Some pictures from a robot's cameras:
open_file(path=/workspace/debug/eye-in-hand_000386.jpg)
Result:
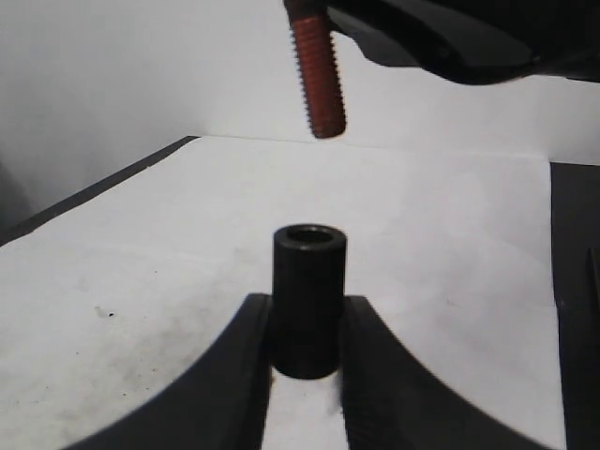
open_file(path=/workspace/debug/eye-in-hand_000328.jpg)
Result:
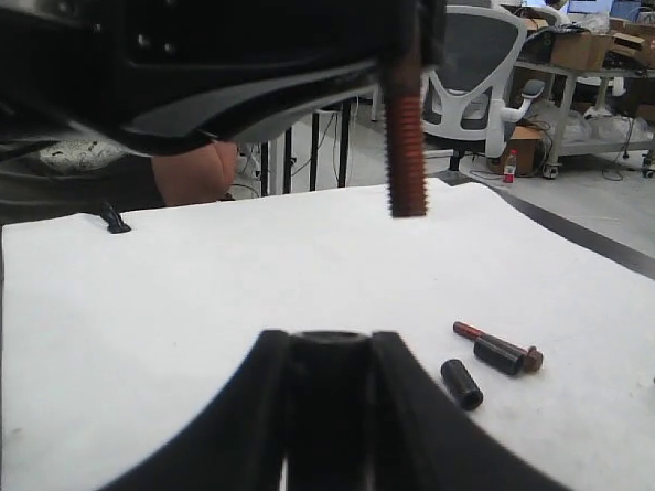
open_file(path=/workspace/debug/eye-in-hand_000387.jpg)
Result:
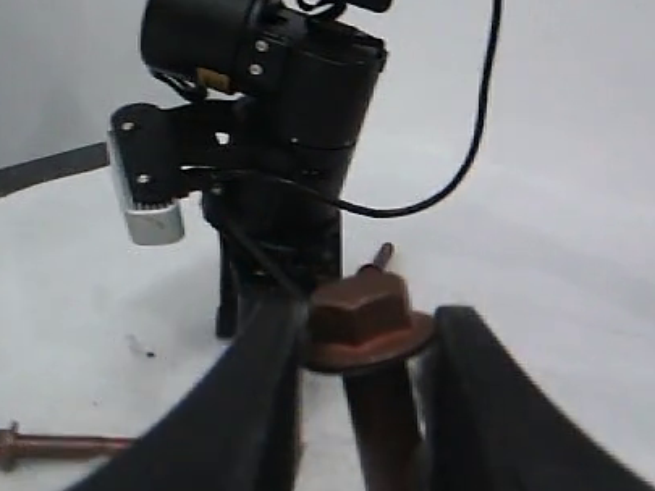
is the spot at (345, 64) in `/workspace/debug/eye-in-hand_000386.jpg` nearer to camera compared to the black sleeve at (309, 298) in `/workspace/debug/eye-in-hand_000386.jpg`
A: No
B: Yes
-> A
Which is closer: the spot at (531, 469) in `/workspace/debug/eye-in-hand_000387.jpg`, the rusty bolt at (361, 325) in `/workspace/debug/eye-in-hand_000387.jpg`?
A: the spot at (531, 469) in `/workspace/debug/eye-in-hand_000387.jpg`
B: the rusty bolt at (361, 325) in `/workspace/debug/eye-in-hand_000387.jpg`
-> A
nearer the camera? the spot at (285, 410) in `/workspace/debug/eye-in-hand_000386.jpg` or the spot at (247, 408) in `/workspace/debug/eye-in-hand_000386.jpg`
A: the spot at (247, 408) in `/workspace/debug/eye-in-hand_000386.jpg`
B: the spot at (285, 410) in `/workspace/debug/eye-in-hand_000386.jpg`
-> A
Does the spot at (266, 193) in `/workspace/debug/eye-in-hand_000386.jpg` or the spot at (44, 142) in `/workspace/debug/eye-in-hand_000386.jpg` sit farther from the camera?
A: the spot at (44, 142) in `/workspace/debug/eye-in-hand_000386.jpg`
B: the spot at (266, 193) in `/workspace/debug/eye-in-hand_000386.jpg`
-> A
